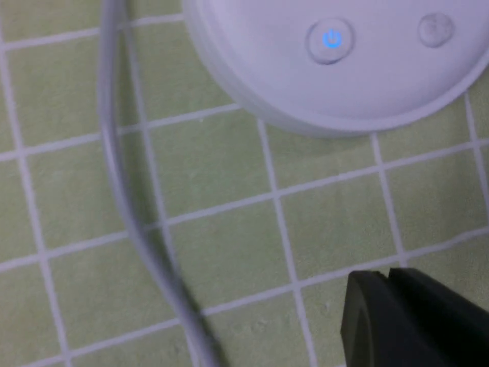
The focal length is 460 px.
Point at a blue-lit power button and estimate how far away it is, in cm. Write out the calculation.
Pixel: (329, 40)
Opposite edges: (306, 41), (353, 41)
Span in pixels = 353 - 306 = 47 px
Physical span ≈ 1.8 cm
Depth = focal length · physical span / span in pixels = 460 · 1.8 / 47 = 17.6 cm
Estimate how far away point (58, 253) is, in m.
0.180
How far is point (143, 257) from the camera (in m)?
0.184
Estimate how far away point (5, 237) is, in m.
0.177
